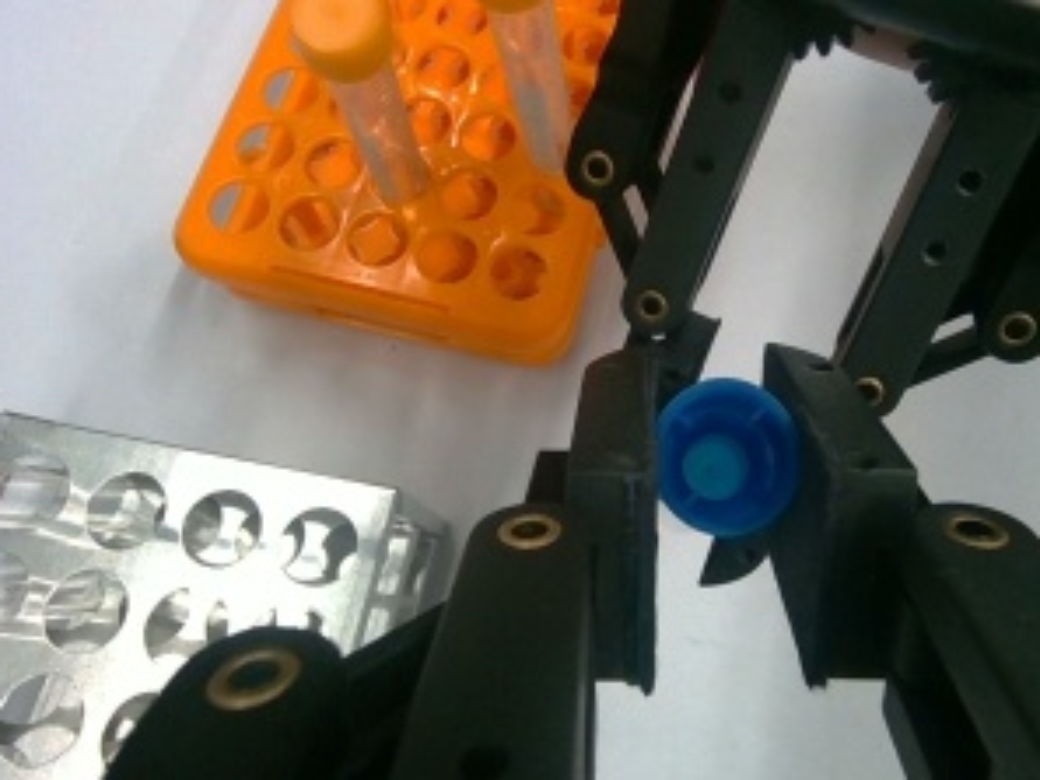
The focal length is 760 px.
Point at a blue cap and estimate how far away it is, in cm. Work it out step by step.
Pixel: (726, 435)
Opposite edges: (728, 379), (728, 536)
Apparent size = 536 − 379 = 157 px
Physical size ≈ 1.8 cm
Depth = focal length × physical size / apparent size = 760 × 1.8 / 157 = 8.7 cm
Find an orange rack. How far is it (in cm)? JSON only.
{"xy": [460, 267], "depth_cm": 23.9}
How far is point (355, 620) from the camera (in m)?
0.177
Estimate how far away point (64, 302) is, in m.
0.270
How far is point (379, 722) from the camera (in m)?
0.067
